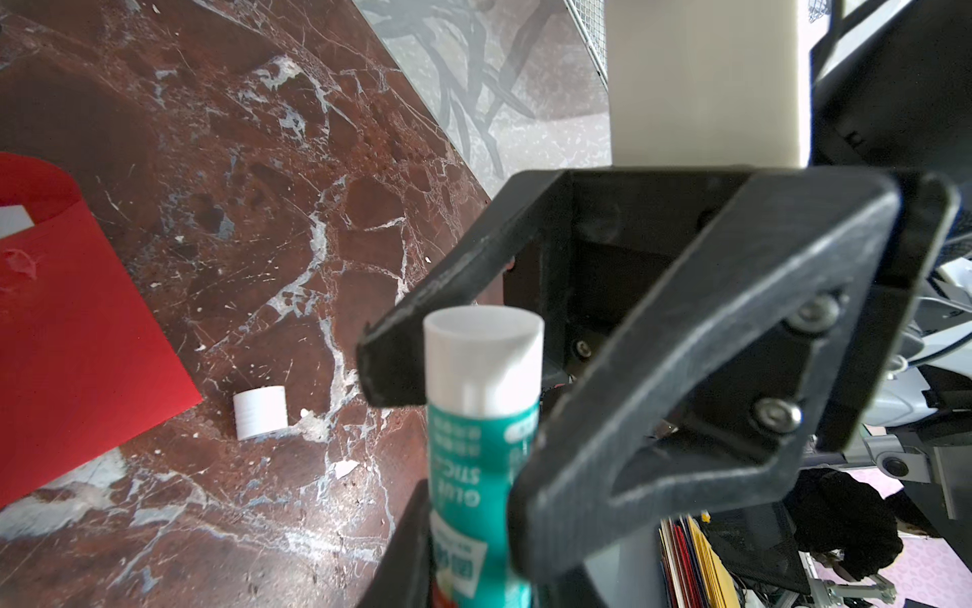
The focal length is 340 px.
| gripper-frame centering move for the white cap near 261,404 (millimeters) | left by 119, then down by 39 |
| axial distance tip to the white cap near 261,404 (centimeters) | 8 |
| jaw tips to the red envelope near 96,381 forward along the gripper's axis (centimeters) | 6 |
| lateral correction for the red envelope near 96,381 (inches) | left by 7 |
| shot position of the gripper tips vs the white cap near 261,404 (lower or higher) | lower |
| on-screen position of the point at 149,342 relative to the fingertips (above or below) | above |
